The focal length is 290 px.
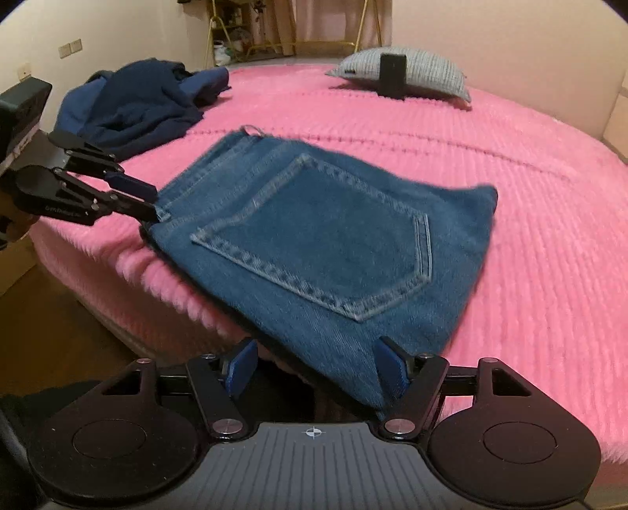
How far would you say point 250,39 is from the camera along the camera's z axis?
1.593 meters

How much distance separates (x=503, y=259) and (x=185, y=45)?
204.5cm

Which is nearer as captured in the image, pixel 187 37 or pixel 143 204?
pixel 143 204

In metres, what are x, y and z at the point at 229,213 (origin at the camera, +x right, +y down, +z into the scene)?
(-0.074, -0.046, 0.261)

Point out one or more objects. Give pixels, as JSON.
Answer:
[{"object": "floor", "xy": [59, 334]}]

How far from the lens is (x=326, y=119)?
521 millimetres

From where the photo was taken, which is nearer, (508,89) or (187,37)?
(508,89)

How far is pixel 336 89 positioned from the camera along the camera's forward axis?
752mm

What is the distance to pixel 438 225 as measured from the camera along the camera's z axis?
0.246 metres

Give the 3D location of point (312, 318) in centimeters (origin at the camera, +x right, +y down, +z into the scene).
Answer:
(0.2, 3.6, 18.6)

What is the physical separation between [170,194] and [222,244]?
0.120 metres

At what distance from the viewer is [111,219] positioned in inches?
12.20

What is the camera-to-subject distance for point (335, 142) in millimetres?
433

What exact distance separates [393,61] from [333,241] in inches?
28.74

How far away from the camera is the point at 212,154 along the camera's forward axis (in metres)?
0.328

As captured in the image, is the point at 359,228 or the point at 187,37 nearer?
the point at 359,228

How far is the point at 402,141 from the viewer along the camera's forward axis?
1.421 ft

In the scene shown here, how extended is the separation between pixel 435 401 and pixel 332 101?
2.377ft
